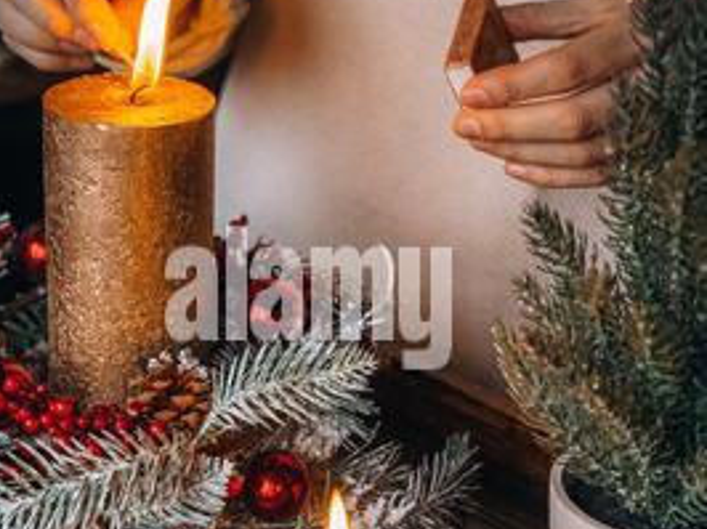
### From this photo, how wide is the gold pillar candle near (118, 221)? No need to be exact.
That'd be about 7 cm.

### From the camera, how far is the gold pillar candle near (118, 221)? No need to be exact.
Approximately 85 cm.

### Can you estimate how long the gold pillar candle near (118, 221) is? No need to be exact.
Looks like 12 cm.

